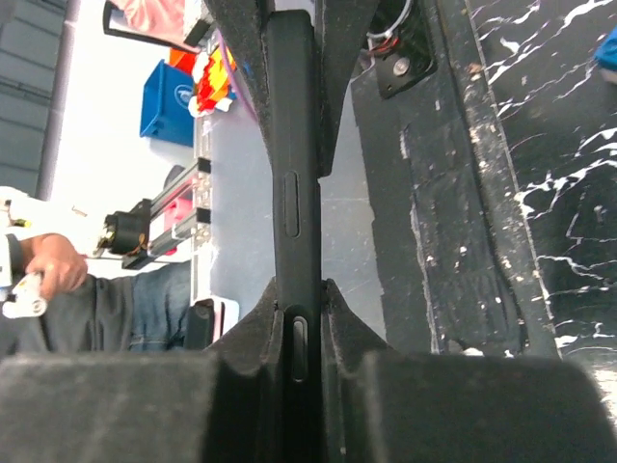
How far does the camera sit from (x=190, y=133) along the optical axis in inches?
90.29

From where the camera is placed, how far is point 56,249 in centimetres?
79.0

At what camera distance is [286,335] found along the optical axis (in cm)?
10.3

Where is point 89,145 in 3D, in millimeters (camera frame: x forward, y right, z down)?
(2079, -1220, -500)

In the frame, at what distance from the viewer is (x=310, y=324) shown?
0.339ft

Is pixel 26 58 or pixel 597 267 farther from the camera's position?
pixel 26 58

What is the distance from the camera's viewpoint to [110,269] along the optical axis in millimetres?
1208

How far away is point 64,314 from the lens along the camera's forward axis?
901 millimetres

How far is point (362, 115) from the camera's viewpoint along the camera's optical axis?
1.491 feet

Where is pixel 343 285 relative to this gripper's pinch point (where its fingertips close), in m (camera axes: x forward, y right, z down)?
(0.286, 0.041, 0.038)

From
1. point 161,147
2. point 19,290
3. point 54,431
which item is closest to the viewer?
point 54,431

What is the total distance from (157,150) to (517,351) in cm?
245.8

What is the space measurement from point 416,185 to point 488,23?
161 millimetres

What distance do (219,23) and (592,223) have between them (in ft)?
0.923

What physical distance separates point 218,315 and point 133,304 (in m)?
0.481

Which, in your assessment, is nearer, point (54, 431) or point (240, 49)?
point (54, 431)

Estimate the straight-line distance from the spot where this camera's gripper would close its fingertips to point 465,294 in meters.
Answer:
0.228

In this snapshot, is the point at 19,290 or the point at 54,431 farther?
the point at 19,290

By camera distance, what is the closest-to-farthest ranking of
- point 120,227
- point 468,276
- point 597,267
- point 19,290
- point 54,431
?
1. point 54,431
2. point 597,267
3. point 468,276
4. point 19,290
5. point 120,227

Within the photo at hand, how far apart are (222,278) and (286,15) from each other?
1.957 feet

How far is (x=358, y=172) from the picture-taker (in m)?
0.447

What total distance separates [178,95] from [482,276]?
225.3 cm

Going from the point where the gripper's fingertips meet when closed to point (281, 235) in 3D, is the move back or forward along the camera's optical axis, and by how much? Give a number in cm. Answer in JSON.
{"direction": "back", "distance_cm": 4.6}

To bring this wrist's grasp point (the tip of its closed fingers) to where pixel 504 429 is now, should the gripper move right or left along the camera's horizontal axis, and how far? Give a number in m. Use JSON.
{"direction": "right", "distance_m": 0.017}

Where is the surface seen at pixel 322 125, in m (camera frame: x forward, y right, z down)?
(0.125, 0.004, -0.036)

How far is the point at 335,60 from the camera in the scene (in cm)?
10.9

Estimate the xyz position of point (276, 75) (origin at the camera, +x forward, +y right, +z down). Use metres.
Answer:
(0.102, -0.009, -0.043)
